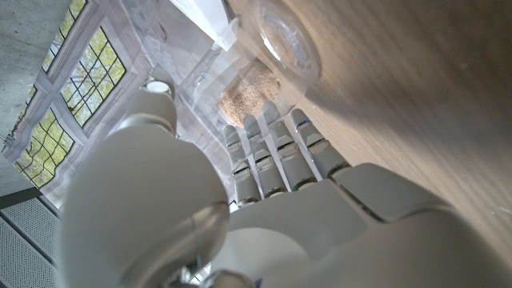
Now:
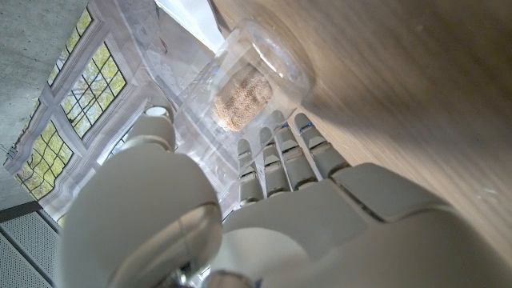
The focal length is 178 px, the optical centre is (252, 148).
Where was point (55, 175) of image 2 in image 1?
[56, 163]
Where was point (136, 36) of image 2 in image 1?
[134, 20]
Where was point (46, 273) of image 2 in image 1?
[49, 256]
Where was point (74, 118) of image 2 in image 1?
[74, 106]
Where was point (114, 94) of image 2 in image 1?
[114, 82]
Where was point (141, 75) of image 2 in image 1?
[140, 63]
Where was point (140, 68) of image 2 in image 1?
[139, 55]
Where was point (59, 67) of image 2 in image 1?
[54, 52]
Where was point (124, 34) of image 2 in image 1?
[121, 18]
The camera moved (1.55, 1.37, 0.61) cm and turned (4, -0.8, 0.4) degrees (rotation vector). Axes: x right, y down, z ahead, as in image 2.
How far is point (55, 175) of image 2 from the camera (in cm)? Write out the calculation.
In image 1: (56, 163)
Lens distortion: small
With the camera's turn undone = (56, 163) rotated by (-4, 0.8, -0.4) degrees = (60, 177)
Shift in x = 60 - 55 = 5 px, too small to triangulate
Depth ≈ 73.1 cm
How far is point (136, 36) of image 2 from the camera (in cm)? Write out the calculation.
In image 1: (134, 20)
Lens distortion: small, but non-square pixels can throw off triangulation
Depth ≈ 63.4 cm
